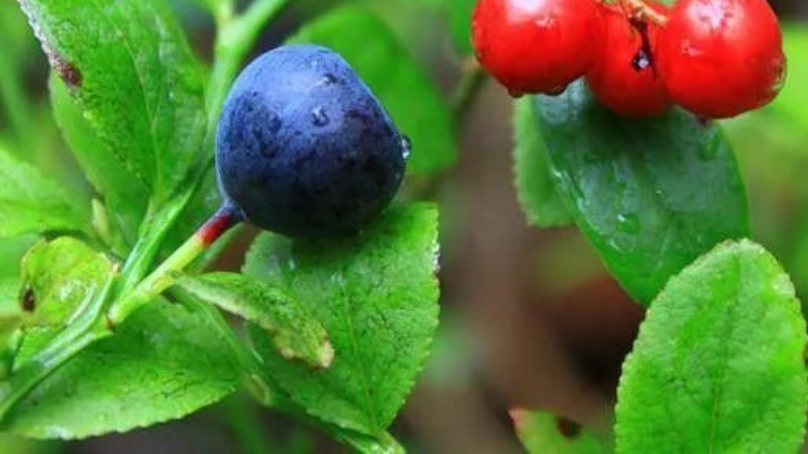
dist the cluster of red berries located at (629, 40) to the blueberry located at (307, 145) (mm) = 16
